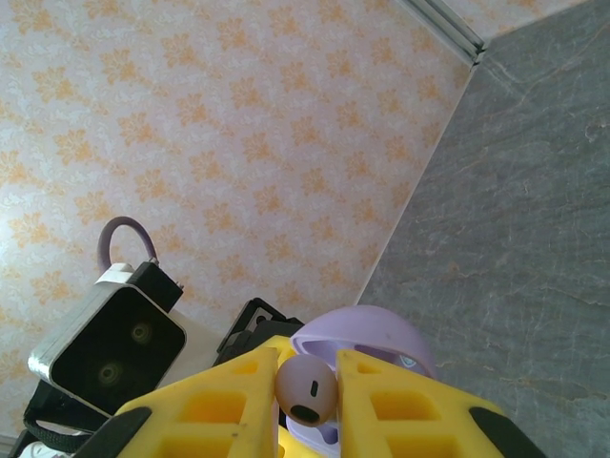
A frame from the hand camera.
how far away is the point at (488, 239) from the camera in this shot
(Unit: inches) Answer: ~19.3 in
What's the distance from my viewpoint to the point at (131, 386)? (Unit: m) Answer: ~0.158 m
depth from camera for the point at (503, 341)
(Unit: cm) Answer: ~40.9 cm
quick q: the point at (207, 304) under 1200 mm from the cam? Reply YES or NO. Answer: YES
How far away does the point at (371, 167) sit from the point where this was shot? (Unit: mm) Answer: ~745 mm
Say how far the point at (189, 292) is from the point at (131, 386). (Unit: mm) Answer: ~523 mm
